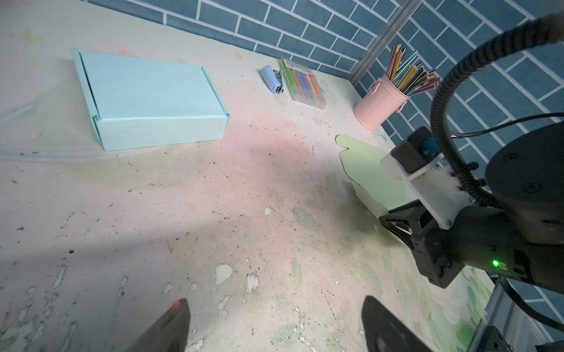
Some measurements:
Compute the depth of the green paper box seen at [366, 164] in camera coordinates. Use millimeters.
Close to 491 mm.
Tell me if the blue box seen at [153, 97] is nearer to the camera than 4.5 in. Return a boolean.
false
